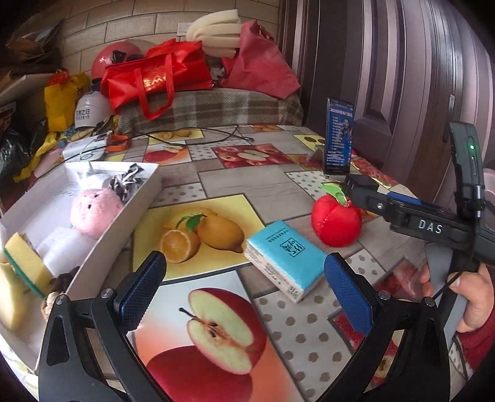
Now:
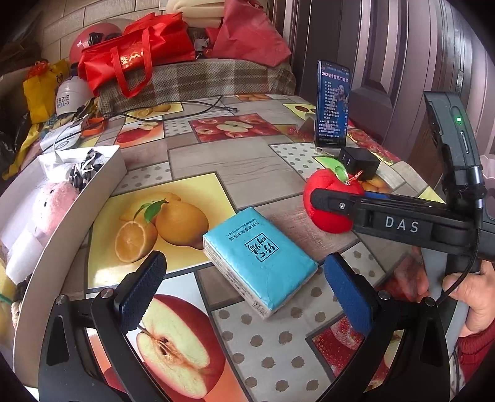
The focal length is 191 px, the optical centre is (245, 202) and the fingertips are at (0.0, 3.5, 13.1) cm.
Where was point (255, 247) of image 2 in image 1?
[288, 247]
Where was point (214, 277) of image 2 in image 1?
[253, 273]
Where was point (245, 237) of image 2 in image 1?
[279, 240]
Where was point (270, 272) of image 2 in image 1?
[300, 264]
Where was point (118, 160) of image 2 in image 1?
[157, 176]
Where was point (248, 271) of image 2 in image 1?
[285, 263]
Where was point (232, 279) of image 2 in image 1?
[270, 272]
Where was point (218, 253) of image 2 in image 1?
[260, 251]
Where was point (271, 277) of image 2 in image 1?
[302, 267]
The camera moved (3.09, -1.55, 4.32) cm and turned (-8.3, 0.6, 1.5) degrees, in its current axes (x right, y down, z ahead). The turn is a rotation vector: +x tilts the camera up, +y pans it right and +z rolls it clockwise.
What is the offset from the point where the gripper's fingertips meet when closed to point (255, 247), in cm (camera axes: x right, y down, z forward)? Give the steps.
Same point in image 1: (288, 247)
Lens distortion: small
Corrected for the turn = (288, 247) rotated by (8.3, -0.6, -1.5) degrees = (286, 217)
Shift in x = 286 - 255 = 31 px
Pixels from centre = 286 - 245 = 41 px
Depth = (focal length * move right - pixels from centre * move ahead) / shift = (191 * 3.09 - 41 * 4.32) / 31 = (590.19 - 177.12) / 31 = 413.07 / 31 = 13.3 cm
Right of the camera = (x - centre x) * depth / focal length = (255 - 245) * 13.3 / 191 = 0.7 cm
Down from the camera = (y - centre y) * depth / focal length = (247 - 202) * 13.3 / 191 = 3.1 cm
From the fingertips = (right, down, depth) - fingertips = (0.7, 3.1, 13.3) - (0.0, 3.5, 13.1) = (0.7, -0.4, 0.2) cm
Between the fingers? yes
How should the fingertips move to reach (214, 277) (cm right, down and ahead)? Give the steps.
Same point in image 1: (253, 273)
Lens distortion: small
Corrected for the turn = (253, 273) rotated by (8.3, -0.6, -1.5) degrees = (252, 243)
Shift in x = 252 - 214 = 38 px
Pixels from centre = 252 - 245 = 7 px
Depth = (focal length * move right - pixels from centre * move ahead) / shift = (191 * 3.09 - 7 * 4.32) / 38 = (590.19 - 30.24) / 38 = 559.95 / 38 = 14.7 cm
Right of the camera ≈ -2.5 cm
Down from the camera ≈ 6.2 cm
From the fingertips = (right, down, depth) - fingertips = (-2.5, 6.2, 14.7) - (0.0, 3.5, 13.1) = (-2.5, 2.7, 1.6) cm
Between the fingers? no
